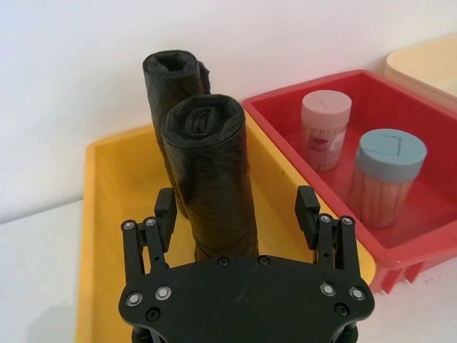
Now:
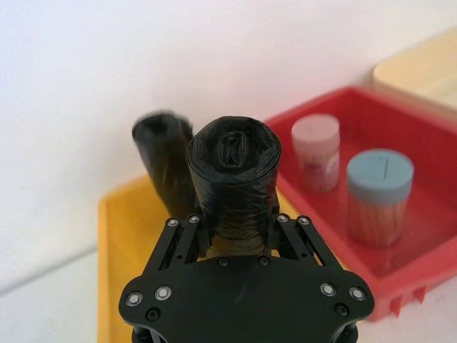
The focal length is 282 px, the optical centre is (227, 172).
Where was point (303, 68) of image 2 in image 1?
[321, 41]
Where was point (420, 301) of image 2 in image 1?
[411, 281]
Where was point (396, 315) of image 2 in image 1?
[387, 291]
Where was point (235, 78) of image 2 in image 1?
[252, 37]
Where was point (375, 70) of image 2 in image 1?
[388, 58]
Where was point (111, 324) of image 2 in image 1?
[95, 268]
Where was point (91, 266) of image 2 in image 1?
[71, 216]
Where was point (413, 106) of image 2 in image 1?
[424, 96]
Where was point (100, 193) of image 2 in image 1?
[91, 138]
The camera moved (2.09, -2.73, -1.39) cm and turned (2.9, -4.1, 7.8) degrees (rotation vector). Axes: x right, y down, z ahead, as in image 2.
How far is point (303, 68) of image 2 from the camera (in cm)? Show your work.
Same point in image 1: (321, 41)
Lens distortion: small
Without the rotation = (321, 41) rotated by (-2.9, 4.1, -7.8) degrees = (324, 42)
Parallax in y = 42 - 68 = -26 px
Pixels from centre = 42 - 172 = -130 px
Depth = (focal length * move down - pixels from centre * move ahead) / parallax = (282 * (-2.73) - (-130) * (-1.39)) / (-26) = (-769.86 - 180.7) / (-26) = -950.56 / (-26) = 36.6 cm
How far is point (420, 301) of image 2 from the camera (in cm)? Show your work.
Same point in image 1: (411, 281)
Lens distortion: small
Without the rotation = (411, 281) rotated by (-2.9, 4.1, -7.8) degrees = (461, 275)
Parallax in x = 461 - 420 = 41 px
Pixels from centre = 461 - 227 = 234 px
Depth = (focal length * move right - pixels from centre * move ahead) / parallax = (282 * 2.09 - 234 * (-1.39)) / 41 = (589.38 - (-325.26)) / 41 = 914.64 / 41 = 22.3 cm
